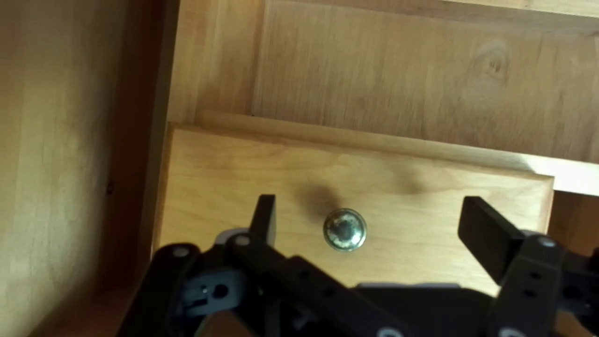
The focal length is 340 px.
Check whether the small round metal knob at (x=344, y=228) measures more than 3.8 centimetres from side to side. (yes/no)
No
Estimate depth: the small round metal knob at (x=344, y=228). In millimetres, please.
The small round metal knob at (x=344, y=228) sits 163 millimetres from the camera.
